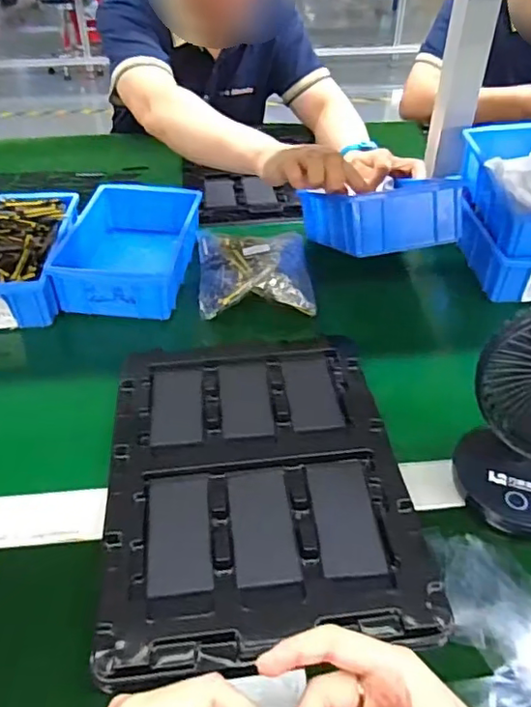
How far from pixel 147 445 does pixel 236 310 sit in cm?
20.5

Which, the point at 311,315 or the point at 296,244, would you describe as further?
the point at 296,244

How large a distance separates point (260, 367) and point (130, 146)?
648 mm

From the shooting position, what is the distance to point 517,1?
1.004 meters

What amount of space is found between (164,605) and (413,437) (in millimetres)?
457

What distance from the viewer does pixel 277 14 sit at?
3.061ft

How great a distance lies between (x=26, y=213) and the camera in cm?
65.3

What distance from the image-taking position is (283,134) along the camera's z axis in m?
1.149

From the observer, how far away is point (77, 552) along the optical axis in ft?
1.435

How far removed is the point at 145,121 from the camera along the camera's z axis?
775 millimetres

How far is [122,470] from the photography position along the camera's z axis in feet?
1.496

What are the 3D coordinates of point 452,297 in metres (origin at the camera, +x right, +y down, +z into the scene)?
(0.258, -0.078, 0.790)

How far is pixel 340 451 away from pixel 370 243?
23.3cm

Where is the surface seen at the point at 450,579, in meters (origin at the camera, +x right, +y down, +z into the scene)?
(0.129, 0.157, 0.420)

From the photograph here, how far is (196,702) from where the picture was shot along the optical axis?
28.6 cm

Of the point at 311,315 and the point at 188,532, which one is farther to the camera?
the point at 311,315

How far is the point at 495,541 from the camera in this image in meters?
0.439

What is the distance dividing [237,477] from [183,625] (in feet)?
0.365

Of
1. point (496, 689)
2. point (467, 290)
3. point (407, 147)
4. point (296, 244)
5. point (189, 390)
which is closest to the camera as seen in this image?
point (496, 689)

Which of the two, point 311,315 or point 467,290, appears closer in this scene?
point 311,315

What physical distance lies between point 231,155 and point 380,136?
56.8 cm

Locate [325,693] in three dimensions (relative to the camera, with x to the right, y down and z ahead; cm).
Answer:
(3.0, 17.2, 30.9)

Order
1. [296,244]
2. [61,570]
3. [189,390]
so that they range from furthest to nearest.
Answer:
1. [296,244]
2. [189,390]
3. [61,570]
